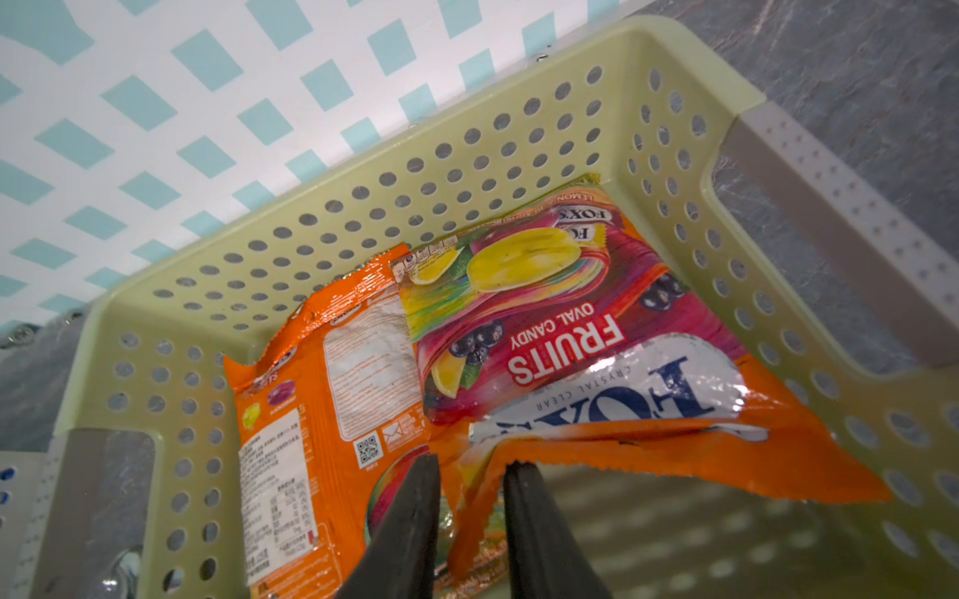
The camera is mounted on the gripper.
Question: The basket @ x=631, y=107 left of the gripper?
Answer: no

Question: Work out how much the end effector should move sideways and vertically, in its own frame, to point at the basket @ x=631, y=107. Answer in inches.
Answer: Aligning the claw with the basket @ x=631, y=107 in the end effector's frame takes 3.0 inches right and 3.5 inches up.

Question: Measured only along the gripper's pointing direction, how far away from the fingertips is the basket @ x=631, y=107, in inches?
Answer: 4.7 inches along the approach axis.

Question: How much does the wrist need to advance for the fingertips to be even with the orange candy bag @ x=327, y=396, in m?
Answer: 0.068 meters more.

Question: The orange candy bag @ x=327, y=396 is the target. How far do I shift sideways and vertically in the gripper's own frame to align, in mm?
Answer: It's 75 millimeters left and 34 millimeters down in the gripper's frame.

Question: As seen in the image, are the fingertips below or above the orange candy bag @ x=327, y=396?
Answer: The fingertips appear below the orange candy bag @ x=327, y=396 in the image.

